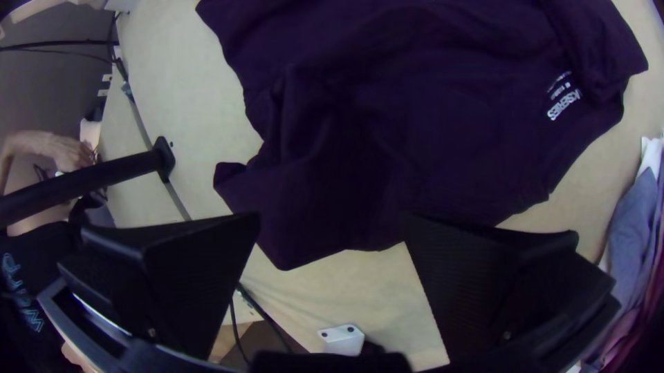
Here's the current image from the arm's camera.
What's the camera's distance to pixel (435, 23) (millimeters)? Looks like 122 millimeters.
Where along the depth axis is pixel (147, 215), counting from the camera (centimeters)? The camera is 31.0 centimeters from pixel (147, 215).
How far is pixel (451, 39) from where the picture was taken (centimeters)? Estimated at 12.8 centimeters.
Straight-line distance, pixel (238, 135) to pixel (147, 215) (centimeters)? Around 28.2 centimeters, point to point.
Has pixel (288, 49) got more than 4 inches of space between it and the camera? Yes
